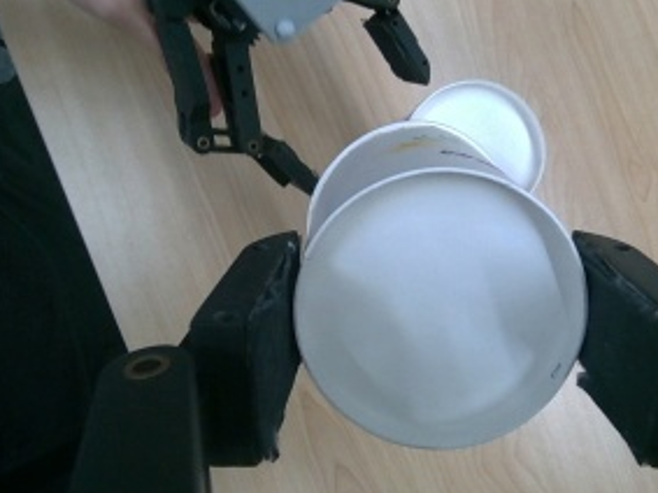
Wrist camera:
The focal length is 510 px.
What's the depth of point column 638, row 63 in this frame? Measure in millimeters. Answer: 343
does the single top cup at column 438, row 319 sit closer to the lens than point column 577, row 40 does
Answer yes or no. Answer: yes
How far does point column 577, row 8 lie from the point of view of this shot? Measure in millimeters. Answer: 346
